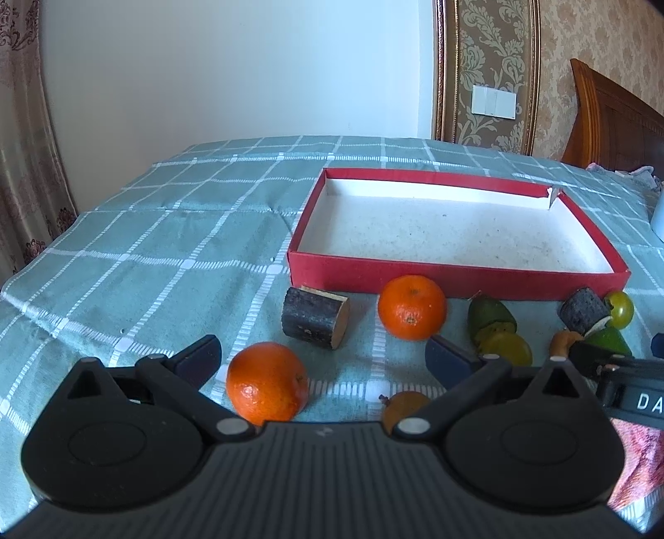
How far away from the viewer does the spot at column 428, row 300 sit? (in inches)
It's 6.9 inches away.

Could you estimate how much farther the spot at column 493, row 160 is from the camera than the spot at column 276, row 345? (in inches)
Looks like 14.7 inches.

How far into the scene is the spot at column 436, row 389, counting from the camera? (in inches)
Approximately 6.2 inches.

